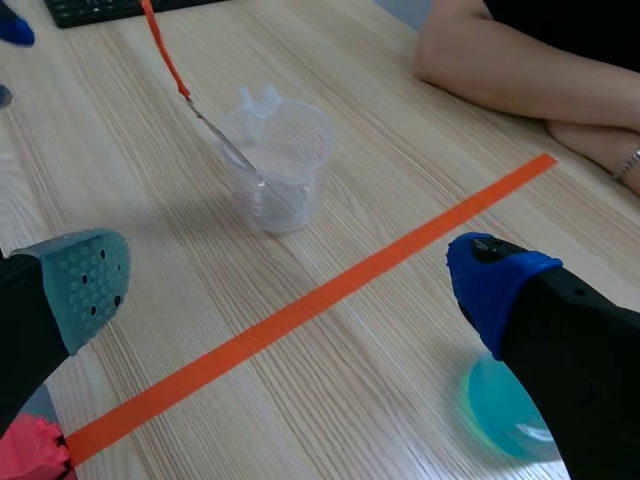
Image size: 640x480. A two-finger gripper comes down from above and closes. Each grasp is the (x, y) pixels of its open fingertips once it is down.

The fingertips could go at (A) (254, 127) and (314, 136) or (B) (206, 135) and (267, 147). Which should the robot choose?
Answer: B

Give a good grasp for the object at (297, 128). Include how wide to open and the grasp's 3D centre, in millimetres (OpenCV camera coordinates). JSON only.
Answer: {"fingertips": [[197, 153], [268, 169]], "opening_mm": 64, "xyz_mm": [-79, -65, 330]}

